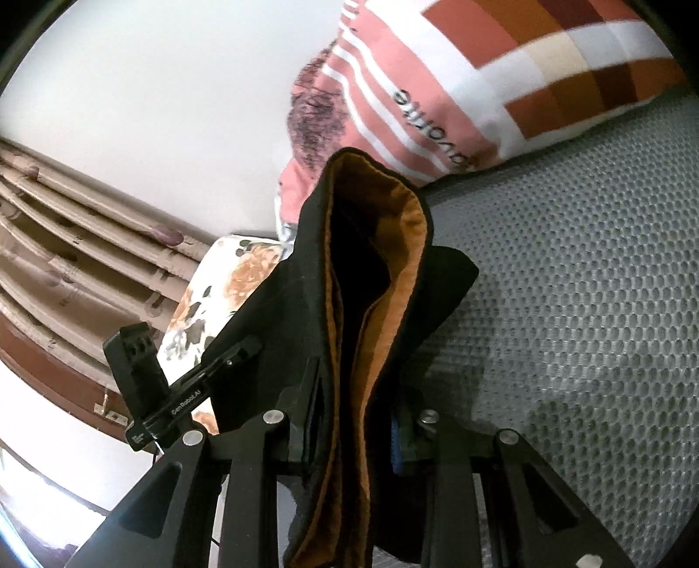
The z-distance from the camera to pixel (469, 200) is eighteen centimetres.
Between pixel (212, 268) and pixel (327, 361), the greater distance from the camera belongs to pixel (212, 268).
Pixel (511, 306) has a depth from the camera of twelve centimetres.
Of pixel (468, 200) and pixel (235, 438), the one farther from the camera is pixel (468, 200).
